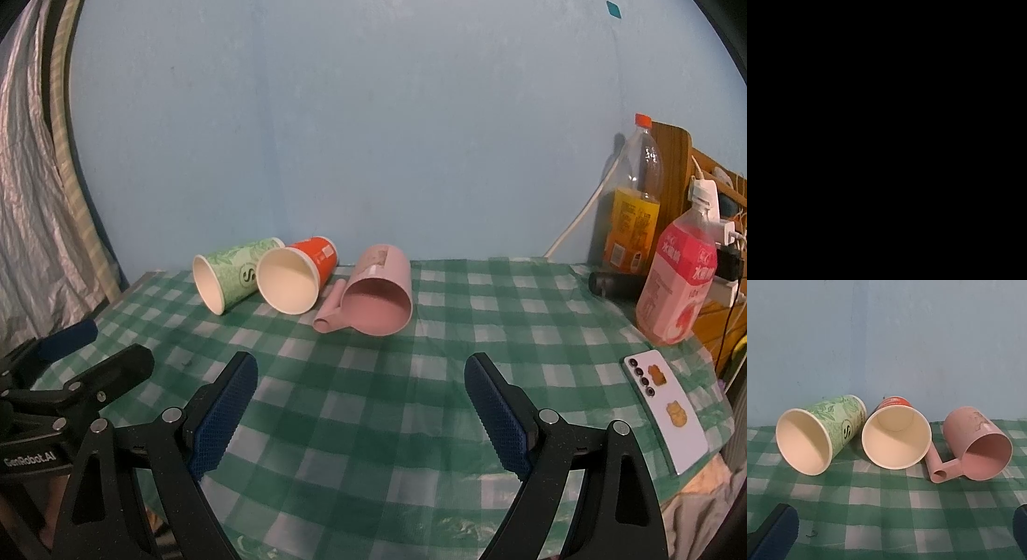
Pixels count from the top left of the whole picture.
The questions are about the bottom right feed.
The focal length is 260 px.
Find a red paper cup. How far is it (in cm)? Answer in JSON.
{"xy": [896, 436], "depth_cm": 38.5}
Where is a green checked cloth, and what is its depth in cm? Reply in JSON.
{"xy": [888, 550], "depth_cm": 22.9}
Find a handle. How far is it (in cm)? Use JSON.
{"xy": [937, 469], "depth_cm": 31.9}
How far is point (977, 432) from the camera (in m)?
0.314
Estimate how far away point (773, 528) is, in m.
0.082
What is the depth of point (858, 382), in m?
0.414
